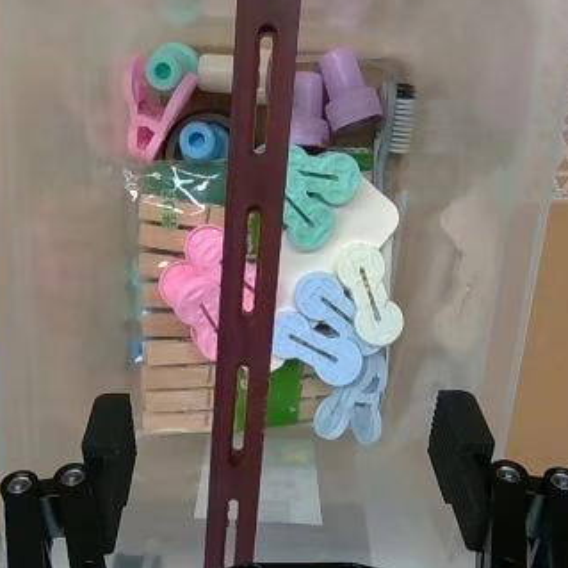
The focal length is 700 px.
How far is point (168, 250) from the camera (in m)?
0.354
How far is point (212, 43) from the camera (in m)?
0.342
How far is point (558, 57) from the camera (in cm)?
21.1
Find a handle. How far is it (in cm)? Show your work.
Location: (255, 182)
Edges: (223, 240), (279, 244)
Size in the image = √((279 - 223)² + (244 - 240)²) = 56 px
Real size ≈ 1.7 cm
Depth = focal length × real size / size in the image = 700 × 1.7 / 56 = 21.2 cm
